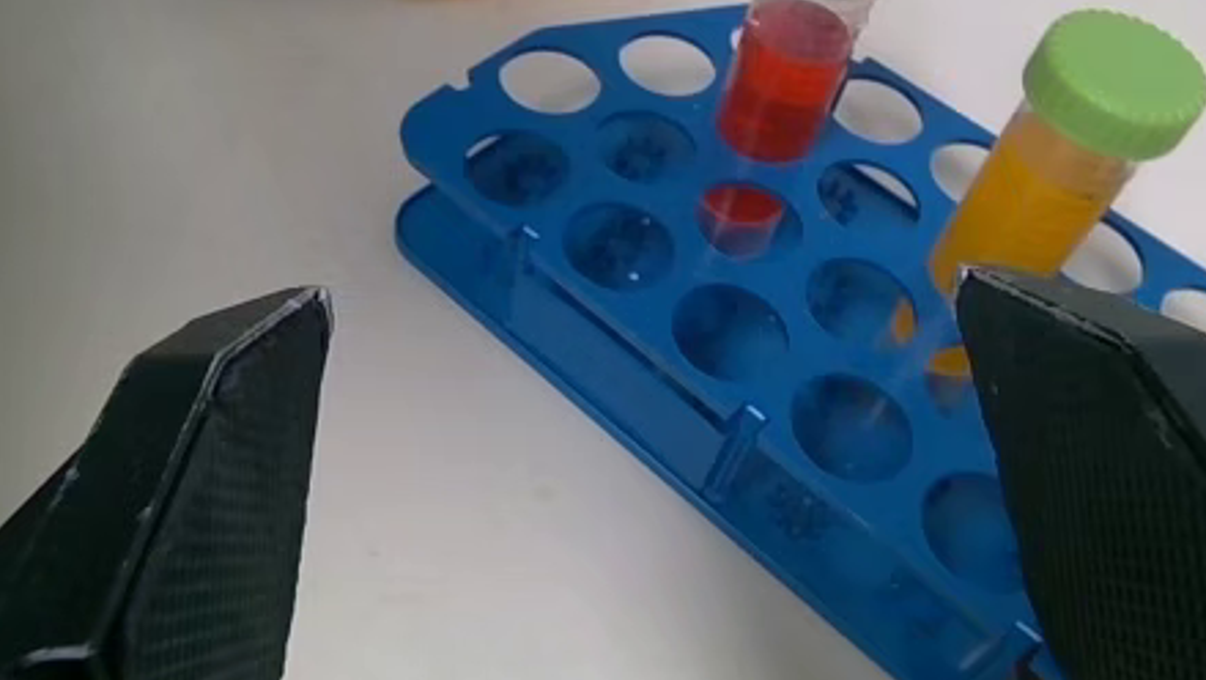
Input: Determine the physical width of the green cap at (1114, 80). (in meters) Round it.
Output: 0.03 meters
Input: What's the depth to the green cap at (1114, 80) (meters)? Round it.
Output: 0.21 meters
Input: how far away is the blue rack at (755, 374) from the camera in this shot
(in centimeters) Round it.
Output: 26 centimeters
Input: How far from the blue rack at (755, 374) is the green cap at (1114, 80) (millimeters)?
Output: 98 millimeters
